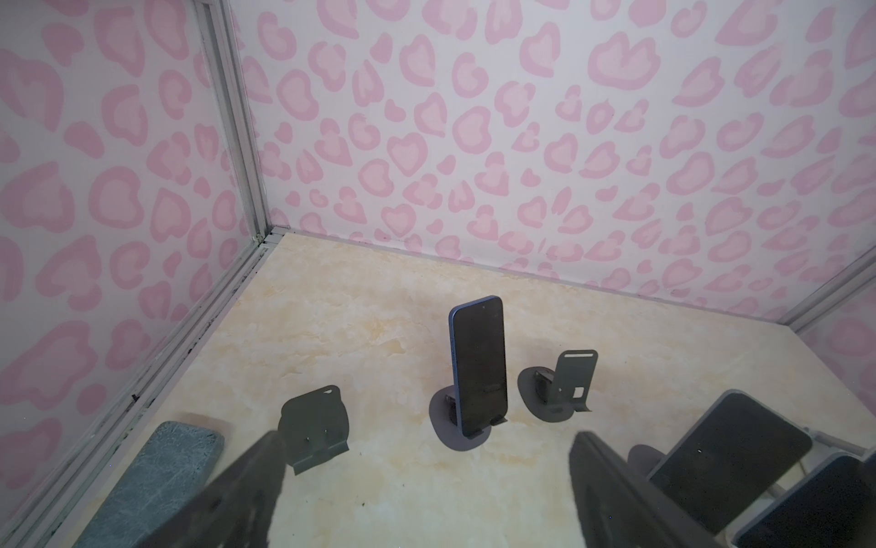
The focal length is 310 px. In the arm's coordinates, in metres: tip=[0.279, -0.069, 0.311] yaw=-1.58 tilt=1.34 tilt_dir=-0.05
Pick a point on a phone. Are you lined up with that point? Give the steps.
Phone: pixel (479, 365)
Spot straight below the gripper: below the picture
Offset right in the picture ≈ 0.095 m
Offset up in the picture ≈ 0.162 m
Picture right, in the arm's axes = (cos(yaw), sin(yaw)) = (cos(-1.58), sin(-1.58)) = (-0.009, -1.000)
Picture up, in the arm's axes = (-sin(yaw), cos(yaw)) = (1.000, -0.009)
Move = offset right × picture right + offset up × picture up = 0.095 × (-0.009, -1.000) + 0.162 × (1.000, -0.009) = (0.161, -0.096) m
Target = tip + move = (0.279, -0.069) + (0.161, -0.096) = (0.440, -0.165) m
Length of the move = √(0.161² + (-0.096)²) = 0.187 m
Lined up (within 0.02 m)? 0.187 ≥ 0.02, so no
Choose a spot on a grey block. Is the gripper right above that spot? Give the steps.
Grey block: pixel (166, 474)
Spot straight below the gripper: below the picture
Offset right in the picture ≈ -0.209 m
Offset up in the picture ≈ 0.074 m
Picture right, in the arm's axes = (cos(yaw), sin(yaw)) = (cos(-1.58), sin(-1.58)) = (-0.009, -1.000)
Picture up, in the arm's axes = (-sin(yaw), cos(yaw)) = (1.000, -0.009)
Move = offset right × picture right + offset up × picture up = -0.209 × (-0.009, -1.000) + 0.074 × (1.000, -0.009) = (0.076, 0.208) m
Target = tip + move = (0.279, -0.069) + (0.076, 0.208) = (0.355, 0.139) m
Length of the move = √(0.076² + 0.208²) = 0.221 m
Lined up (within 0.02 m)? 0.221 ≥ 0.02, so no
